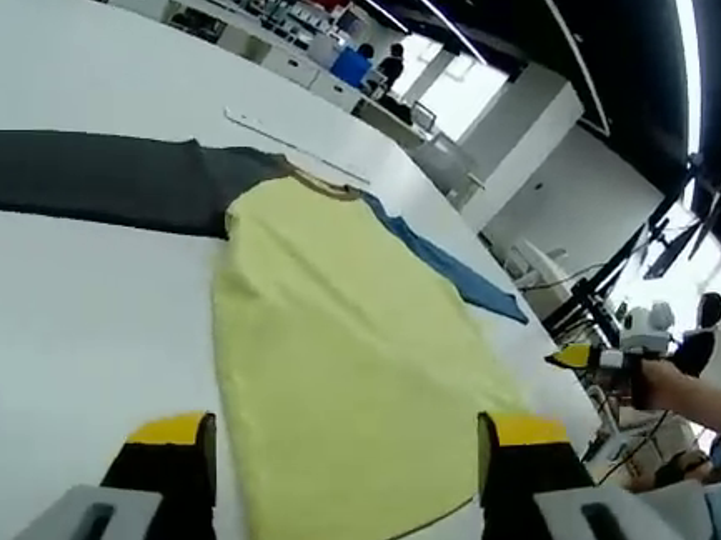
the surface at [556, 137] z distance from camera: 158 inches
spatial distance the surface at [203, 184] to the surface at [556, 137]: 196 inches
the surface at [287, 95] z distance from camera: 31 inches
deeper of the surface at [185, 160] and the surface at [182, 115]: the surface at [182, 115]
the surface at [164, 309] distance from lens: 7 inches
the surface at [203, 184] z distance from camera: 12 inches
